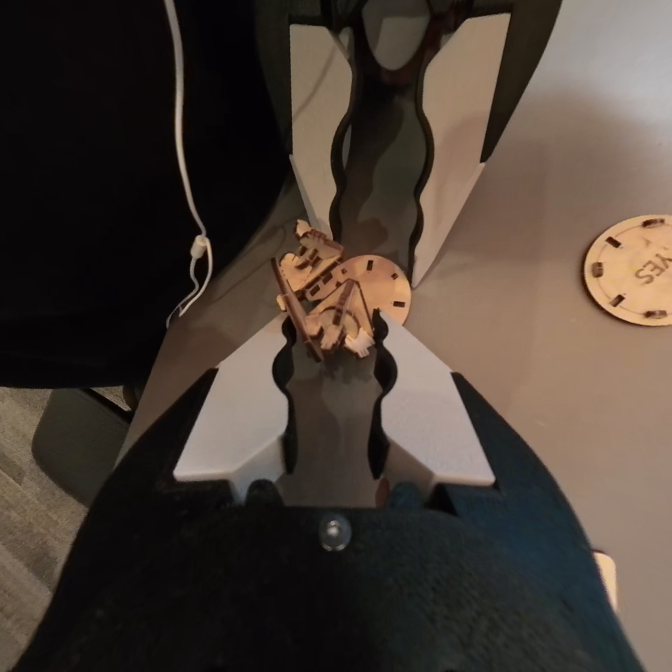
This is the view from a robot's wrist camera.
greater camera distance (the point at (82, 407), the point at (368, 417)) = point at (82, 407)
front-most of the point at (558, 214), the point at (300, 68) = point at (300, 68)
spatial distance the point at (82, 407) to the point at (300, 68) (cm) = 36.3
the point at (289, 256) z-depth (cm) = 12.2
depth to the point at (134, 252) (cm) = 14.8
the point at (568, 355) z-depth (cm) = 14.0
